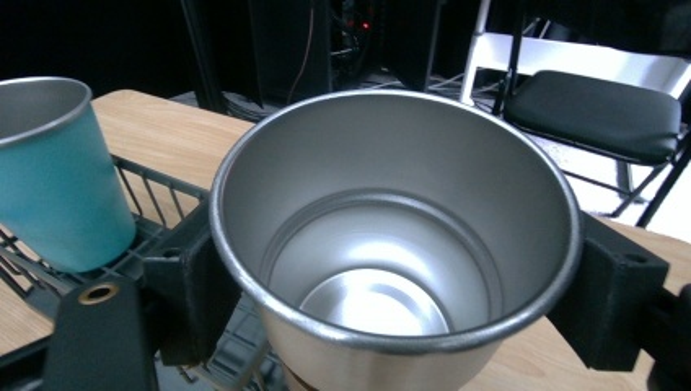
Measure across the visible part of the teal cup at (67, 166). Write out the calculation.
Actual span ≈ 12.8 cm
Edge pixels: (67, 79), (67, 271)
Span in pixels = 271 - 79 = 192 px
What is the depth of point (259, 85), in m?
1.381
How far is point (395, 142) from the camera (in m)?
0.109
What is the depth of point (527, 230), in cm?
8.6
